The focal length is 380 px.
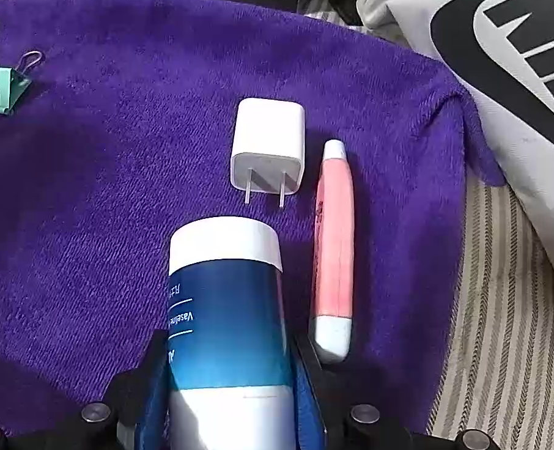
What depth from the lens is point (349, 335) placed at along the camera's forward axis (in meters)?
0.115

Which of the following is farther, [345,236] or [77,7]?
[77,7]

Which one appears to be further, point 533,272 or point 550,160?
point 533,272

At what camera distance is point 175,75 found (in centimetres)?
17.8

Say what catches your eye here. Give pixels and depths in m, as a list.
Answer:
- pink pen-like tube [334,252]: 0.127 m
- white charger [269,142]: 0.133 m
- blue-and-white Vaseline tube [224,320]: 0.094 m
- purple towel [77,222]: 0.138 m

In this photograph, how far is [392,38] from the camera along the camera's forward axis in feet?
0.618

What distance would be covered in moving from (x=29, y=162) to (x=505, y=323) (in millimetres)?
231

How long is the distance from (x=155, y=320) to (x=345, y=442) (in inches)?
3.19

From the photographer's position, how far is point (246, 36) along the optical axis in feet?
0.555

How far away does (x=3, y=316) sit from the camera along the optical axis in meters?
0.117

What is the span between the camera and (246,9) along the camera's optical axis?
0.535 feet

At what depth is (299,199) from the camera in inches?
5.97

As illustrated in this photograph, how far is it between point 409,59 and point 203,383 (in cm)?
15.7

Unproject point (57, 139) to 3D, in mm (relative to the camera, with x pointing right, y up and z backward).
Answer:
(-104, 43, -156)

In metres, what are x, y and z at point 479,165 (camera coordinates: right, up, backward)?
(0.102, 0.030, -0.169)

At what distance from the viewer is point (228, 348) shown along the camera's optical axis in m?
0.090

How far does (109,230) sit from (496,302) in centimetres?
16.8

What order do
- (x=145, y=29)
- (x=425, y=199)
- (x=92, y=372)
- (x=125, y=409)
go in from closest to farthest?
(x=125, y=409), (x=92, y=372), (x=425, y=199), (x=145, y=29)
